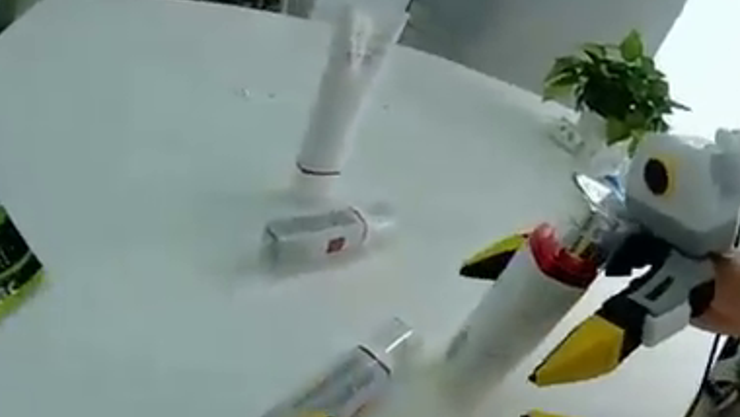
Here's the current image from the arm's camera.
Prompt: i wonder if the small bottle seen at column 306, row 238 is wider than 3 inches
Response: No

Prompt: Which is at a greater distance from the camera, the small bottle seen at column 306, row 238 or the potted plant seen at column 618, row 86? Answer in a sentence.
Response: Between the small bottle seen at column 306, row 238 and the potted plant seen at column 618, row 86, the greater distance from the camera belongs to the potted plant.

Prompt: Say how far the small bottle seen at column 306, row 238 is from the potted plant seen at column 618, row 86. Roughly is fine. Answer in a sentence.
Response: As the crow flies, the small bottle seen at column 306, row 238 to the potted plant seen at column 618, row 86 is 37 inches.

